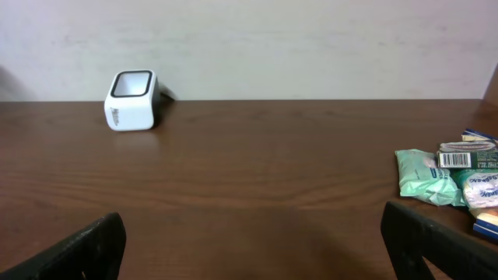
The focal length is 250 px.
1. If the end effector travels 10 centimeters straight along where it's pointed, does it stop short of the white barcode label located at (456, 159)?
Yes
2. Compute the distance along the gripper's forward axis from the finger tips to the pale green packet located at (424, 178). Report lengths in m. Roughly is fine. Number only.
0.20
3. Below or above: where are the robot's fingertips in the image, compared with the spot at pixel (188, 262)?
Above
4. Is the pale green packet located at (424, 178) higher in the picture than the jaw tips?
Yes
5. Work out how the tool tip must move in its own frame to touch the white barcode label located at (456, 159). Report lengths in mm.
right by 272, down by 88, forward by 216
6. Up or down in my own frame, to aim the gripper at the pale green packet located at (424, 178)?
down
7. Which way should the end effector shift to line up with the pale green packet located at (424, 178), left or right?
right
